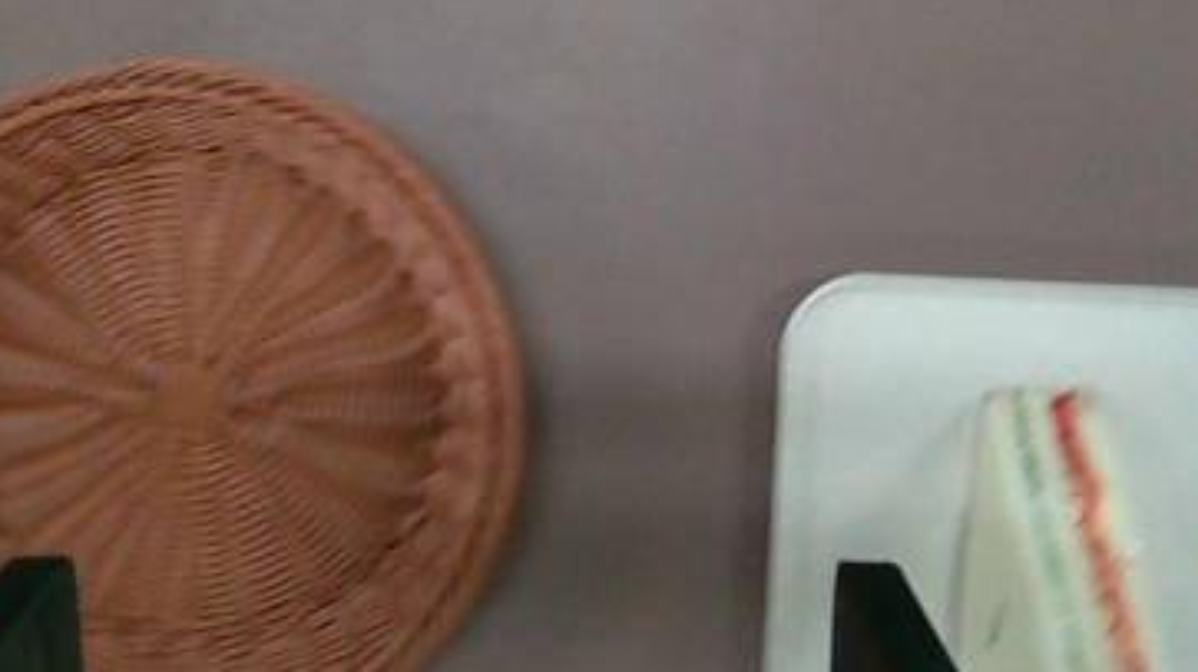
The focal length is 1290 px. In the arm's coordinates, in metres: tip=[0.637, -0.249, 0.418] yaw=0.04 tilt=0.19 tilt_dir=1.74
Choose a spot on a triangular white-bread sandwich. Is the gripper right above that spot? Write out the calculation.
Triangular white-bread sandwich: at (1057, 624)
Where the gripper would land: (555, 310)
Gap right in the picture ~ 0.195 m
Gap up in the picture ~ -0.117 m
Picture right, in the arm's axes = (cos(yaw), sin(yaw)) = (cos(0.04), sin(0.04)) = (0.999, 0.040)
Picture up, in the arm's axes = (-sin(yaw), cos(yaw)) = (-0.040, 0.999)
Move = gap right * picture right + gap up * picture up = 0.195 * (0.999, 0.040) + (-0.117) * (-0.040, 0.999) = (0.199, -0.109) m
New position = tip + move = (0.637, -0.249) + (0.199, -0.109) = (0.836, -0.358) m
Length of the move = sqrt(0.199**2 + (-0.109)**2) = 0.227 m
Lined up (within 0.02 m)? 0.227 >= 0.02, so no
